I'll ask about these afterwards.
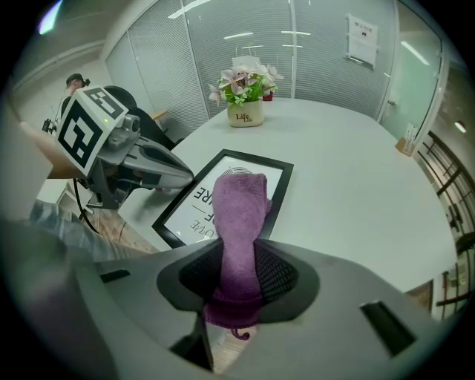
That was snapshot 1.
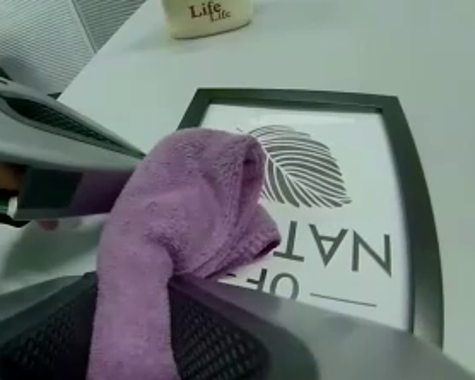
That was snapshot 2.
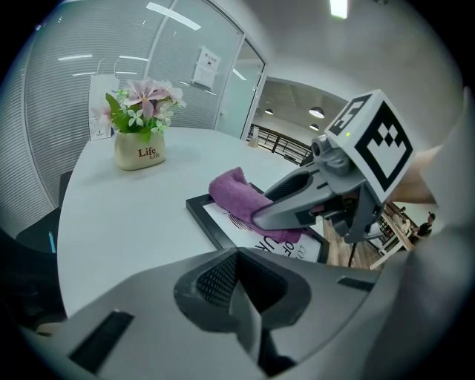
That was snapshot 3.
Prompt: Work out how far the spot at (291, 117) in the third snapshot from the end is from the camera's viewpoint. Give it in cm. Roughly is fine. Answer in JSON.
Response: {"estimate_cm": 37}

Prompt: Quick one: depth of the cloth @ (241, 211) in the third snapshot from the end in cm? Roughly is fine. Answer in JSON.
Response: {"estimate_cm": 11}

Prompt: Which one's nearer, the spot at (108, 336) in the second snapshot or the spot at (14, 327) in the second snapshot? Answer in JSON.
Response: {"estimate": "spot at (14, 327) in the second snapshot"}

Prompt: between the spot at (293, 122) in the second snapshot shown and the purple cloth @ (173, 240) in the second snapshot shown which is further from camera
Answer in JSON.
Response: {"estimate": "spot at (293, 122) in the second snapshot shown"}

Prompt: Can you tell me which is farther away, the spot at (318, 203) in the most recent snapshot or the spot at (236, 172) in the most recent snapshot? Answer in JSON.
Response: {"estimate": "spot at (236, 172) in the most recent snapshot"}

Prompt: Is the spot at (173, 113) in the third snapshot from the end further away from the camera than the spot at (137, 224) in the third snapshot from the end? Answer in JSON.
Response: {"estimate": true}

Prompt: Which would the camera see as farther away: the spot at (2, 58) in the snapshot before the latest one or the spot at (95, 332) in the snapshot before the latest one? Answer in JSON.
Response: {"estimate": "spot at (2, 58) in the snapshot before the latest one"}

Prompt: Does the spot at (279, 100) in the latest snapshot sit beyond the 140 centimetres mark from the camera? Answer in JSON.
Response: {"estimate": true}

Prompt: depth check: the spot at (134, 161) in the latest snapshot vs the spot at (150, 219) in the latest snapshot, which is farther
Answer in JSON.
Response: {"estimate": "spot at (134, 161) in the latest snapshot"}

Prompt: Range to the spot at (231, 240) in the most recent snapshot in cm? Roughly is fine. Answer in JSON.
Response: {"estimate_cm": 12}

